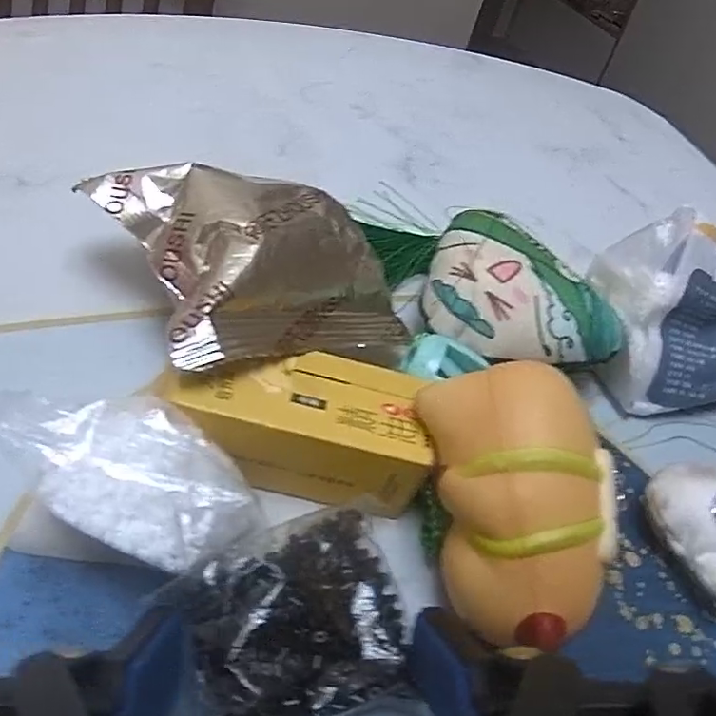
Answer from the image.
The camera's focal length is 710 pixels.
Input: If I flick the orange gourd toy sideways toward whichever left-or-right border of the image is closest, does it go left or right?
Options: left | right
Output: right
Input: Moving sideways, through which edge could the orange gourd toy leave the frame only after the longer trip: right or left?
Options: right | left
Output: left
